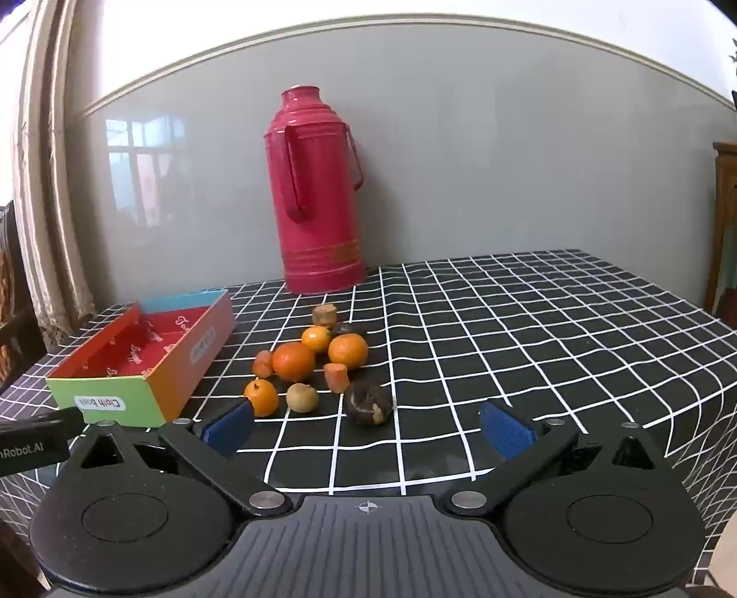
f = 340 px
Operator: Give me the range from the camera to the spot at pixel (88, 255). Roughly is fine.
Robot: about 67 cm
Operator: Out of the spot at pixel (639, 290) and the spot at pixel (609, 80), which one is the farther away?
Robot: the spot at pixel (609, 80)
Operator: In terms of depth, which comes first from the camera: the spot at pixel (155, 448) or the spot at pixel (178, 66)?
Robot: the spot at pixel (155, 448)
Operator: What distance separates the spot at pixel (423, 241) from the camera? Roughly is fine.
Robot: about 68 cm
